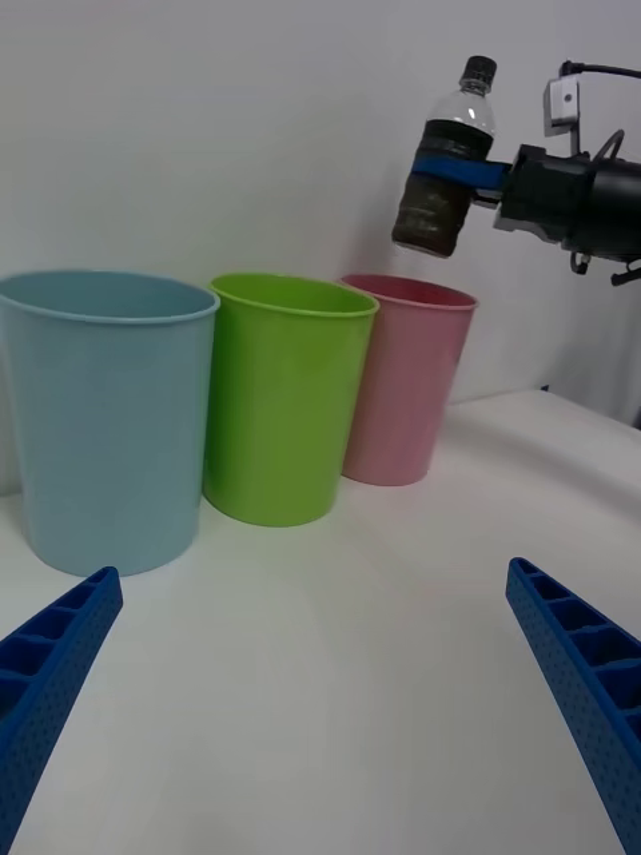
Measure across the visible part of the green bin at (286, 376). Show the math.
Real span ≈ 25.5 cm
Edge pixels: (263, 524), (296, 278)
Apparent span = √((296 - 263)² + (524 - 278)²) = 248 px
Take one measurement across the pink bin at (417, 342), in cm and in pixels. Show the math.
Real span ≈ 24.7 cm
Edge pixels: (409, 279), (409, 482)
Apparent span = 482 - 279 = 203 px
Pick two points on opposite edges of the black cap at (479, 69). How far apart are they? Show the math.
Real span ≈ 2.7 cm
Edge pixels: (464, 67), (495, 73)
Apparent span = √((495 - 464)² + (73 - 67)²) = 32 px
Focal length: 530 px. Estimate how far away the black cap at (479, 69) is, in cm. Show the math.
Distance = focal length · real span / apparent span = 530 · 2.7 / 32 = 44.7 cm
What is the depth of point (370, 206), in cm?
63.1
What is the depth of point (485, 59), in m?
0.468
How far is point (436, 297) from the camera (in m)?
0.624
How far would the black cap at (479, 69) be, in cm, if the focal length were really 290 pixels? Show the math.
Distance = focal length · real span / apparent span = 290 · 2.7 / 32 = 24.5 cm
